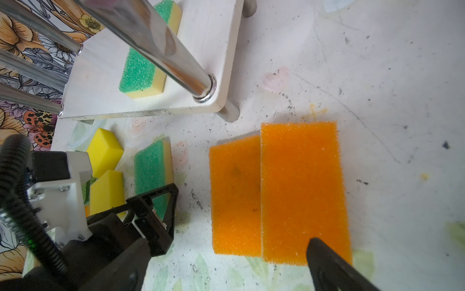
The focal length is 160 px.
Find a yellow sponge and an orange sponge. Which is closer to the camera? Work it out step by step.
Yellow sponge: pixel (105, 150), depth ~ 32.4 cm
Orange sponge: pixel (304, 211), depth ~ 13.7 cm
Depths: 13.7 < 32.4
Answer: orange sponge
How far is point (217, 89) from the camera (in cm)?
16.4
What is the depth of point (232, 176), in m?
0.186
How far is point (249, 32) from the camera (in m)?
0.242
